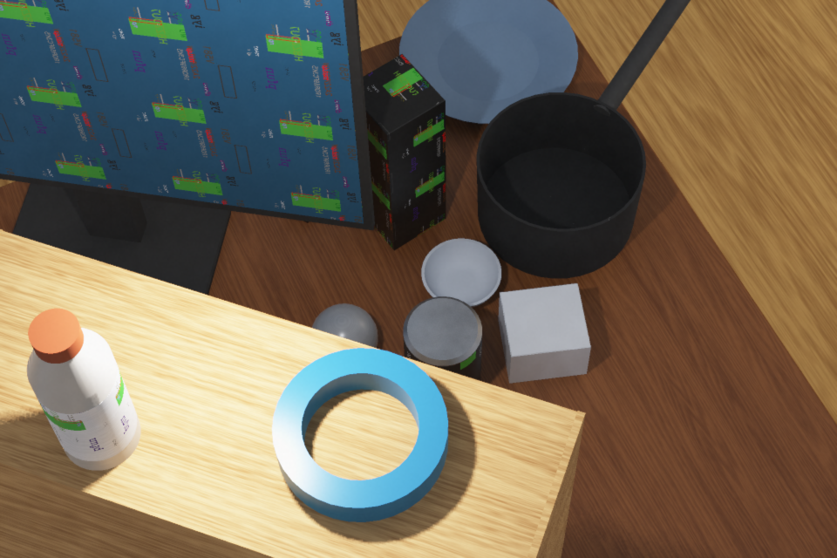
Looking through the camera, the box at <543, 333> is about 1.5 meters away.
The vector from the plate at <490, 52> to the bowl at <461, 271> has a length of 0.3 meters.
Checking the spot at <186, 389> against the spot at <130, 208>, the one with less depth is the spot at <186, 389>.
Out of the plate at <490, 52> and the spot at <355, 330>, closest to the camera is the spot at <355, 330>.
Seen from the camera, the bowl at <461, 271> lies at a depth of 1.6 meters.
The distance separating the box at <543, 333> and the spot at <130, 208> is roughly 0.4 meters.
